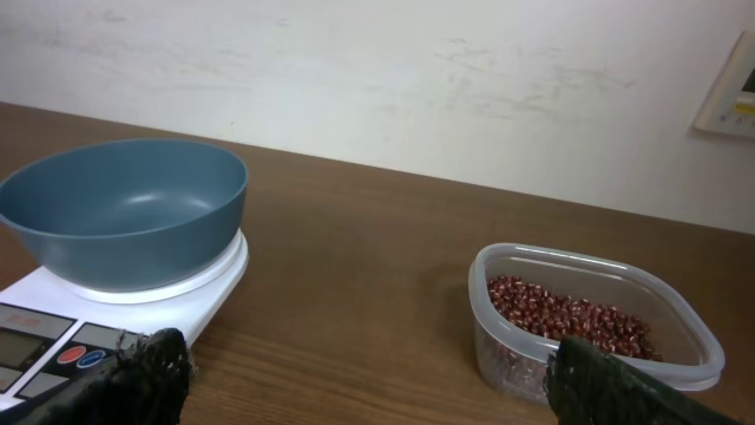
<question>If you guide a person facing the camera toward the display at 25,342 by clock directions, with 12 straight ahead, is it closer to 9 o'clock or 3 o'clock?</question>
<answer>3 o'clock</answer>
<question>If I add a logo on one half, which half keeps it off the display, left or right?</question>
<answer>Right</answer>
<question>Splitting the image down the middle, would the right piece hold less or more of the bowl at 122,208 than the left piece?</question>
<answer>Less</answer>
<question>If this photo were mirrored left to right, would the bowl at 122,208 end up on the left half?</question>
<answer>No</answer>
